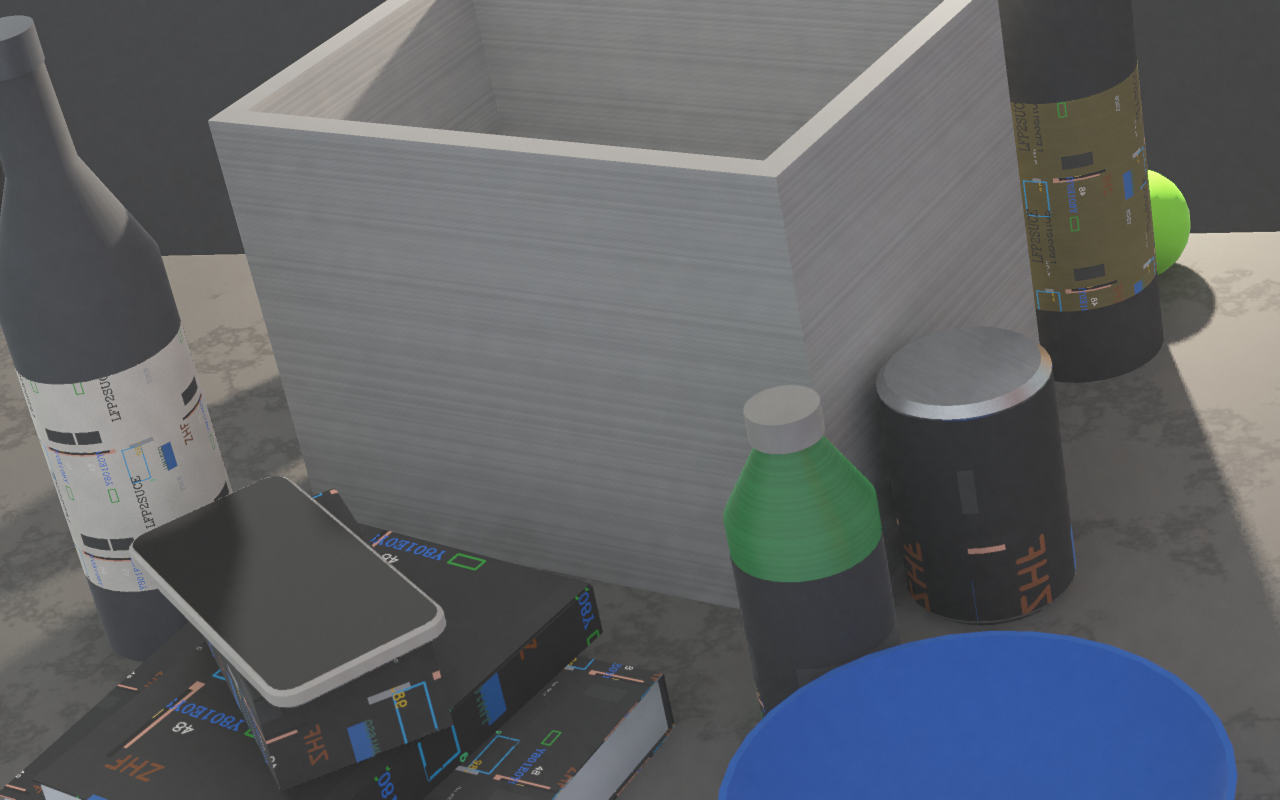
Question: what depth is the phone at pixel (286, 591) at
Use metres.
Answer: Approximately 1.058 metres

Question: which of the point at (1167, 250) and the bottle at pixel (804, 549) does the camera see from farther away
Answer: The point at (1167, 250)

Question: Based on this photo, what's the distance between the bottle at pixel (804, 549) and the phone at pixel (286, 591) in metres?
Answer: Approximately 0.208 metres

Question: Please report the distance between the lens and the point at (687, 562). Use metres.
Answer: Approximately 1.187 metres

Question: So how far is the point at (675, 330) from the point at (858, 310) in metres?
Answer: Approximately 0.077 metres

Question: Tell me the distance from the viewpoint to the point at (381, 171). Use metres.
Answer: Approximately 1.164 metres

